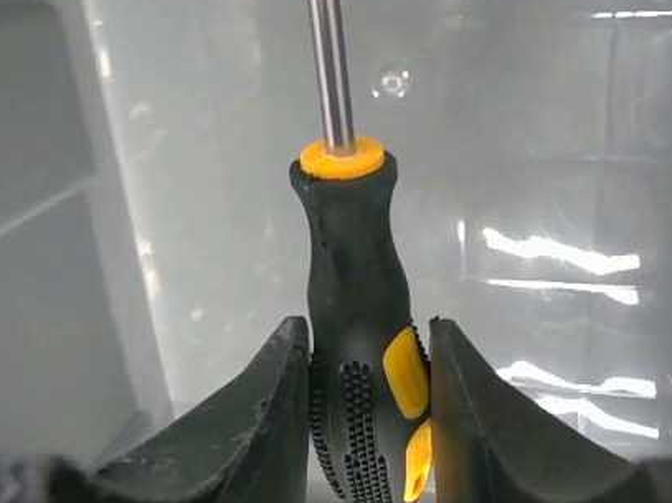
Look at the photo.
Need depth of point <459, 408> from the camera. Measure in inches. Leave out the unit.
3.8
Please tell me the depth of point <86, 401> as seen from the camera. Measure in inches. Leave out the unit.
12.3
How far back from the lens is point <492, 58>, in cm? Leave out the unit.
24.8
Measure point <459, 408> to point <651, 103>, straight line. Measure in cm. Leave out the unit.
18.4
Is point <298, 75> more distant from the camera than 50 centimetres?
No.
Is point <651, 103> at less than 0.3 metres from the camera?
Yes.
